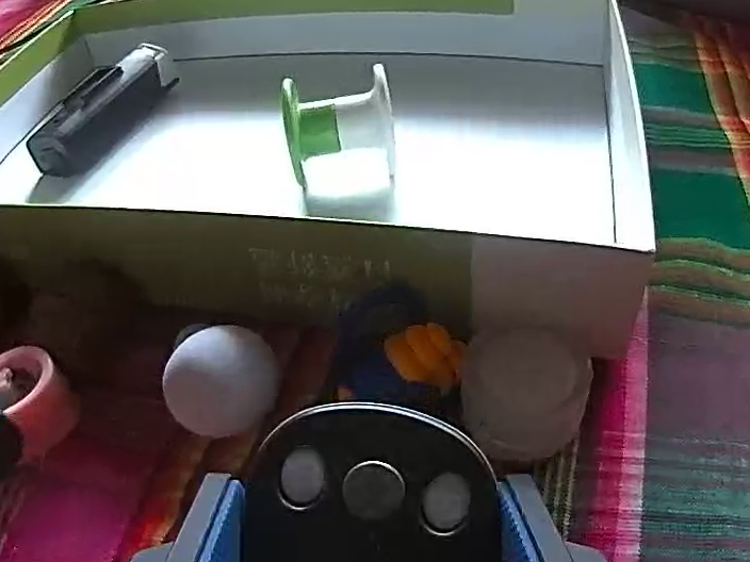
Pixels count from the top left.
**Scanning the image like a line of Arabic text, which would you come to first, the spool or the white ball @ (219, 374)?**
the spool

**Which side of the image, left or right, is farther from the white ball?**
right

